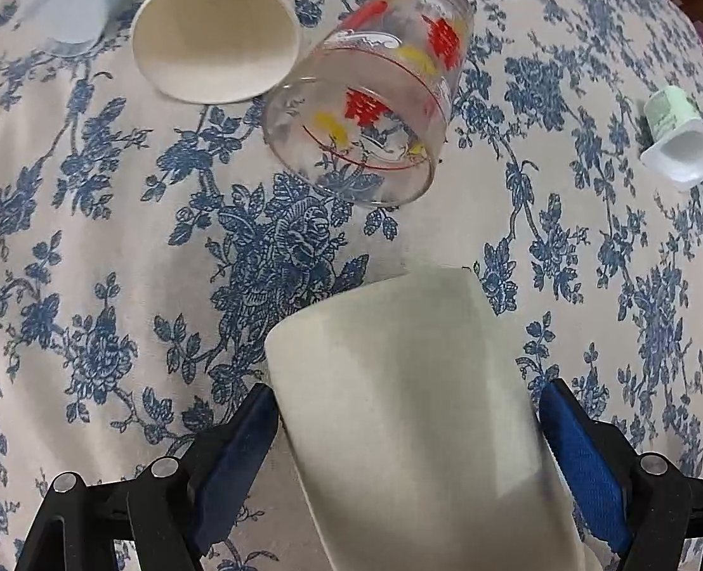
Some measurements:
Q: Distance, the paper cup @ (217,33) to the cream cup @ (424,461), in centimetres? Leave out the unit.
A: 16.8
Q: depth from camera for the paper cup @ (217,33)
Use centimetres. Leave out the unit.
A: 12.6
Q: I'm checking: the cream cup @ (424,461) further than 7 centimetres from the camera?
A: yes
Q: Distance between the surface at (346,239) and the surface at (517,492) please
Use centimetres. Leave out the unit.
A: 11.3
